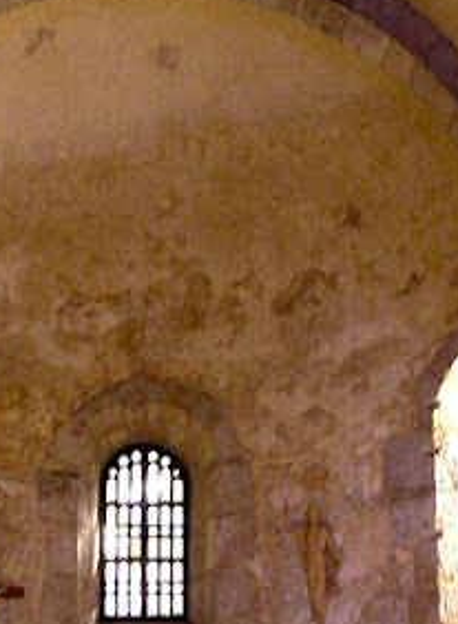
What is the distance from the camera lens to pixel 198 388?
14739 mm

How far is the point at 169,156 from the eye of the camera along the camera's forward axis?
48.6 ft

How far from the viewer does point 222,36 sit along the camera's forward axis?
1407 centimetres

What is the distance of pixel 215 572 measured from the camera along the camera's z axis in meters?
14.3

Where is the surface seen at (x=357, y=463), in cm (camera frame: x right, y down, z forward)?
(111, 131, 1395)

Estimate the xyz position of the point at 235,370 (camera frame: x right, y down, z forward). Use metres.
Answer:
(0.06, 0.54, 14.68)

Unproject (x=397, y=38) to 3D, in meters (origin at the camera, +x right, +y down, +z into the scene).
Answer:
(1.30, -2.12, 12.51)

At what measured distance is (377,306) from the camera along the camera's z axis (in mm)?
14153

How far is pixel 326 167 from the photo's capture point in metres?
14.5

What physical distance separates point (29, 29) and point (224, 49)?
5.65ft

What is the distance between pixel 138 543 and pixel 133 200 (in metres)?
3.22

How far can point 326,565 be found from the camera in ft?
45.4

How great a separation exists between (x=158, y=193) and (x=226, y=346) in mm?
1563

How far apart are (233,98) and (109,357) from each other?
104 inches

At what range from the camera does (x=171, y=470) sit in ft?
50.0

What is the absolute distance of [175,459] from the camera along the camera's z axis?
601 inches

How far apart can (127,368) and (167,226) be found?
4.50ft

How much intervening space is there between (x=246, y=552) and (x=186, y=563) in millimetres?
949
